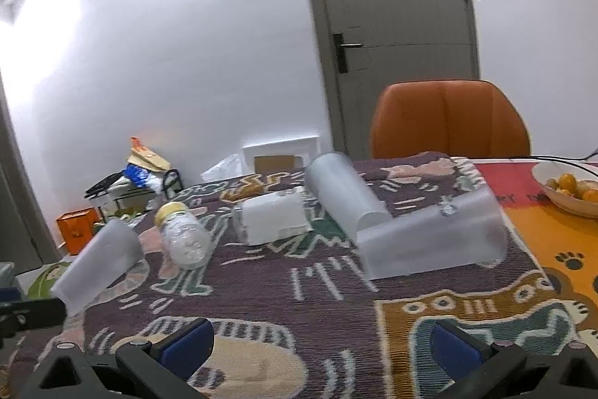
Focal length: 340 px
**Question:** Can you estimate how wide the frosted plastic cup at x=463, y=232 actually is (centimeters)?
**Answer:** 6.6 cm

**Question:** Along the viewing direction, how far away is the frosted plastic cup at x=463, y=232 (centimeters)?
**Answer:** 31.5 cm

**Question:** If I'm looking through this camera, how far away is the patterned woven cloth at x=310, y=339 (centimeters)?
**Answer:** 30.2 cm

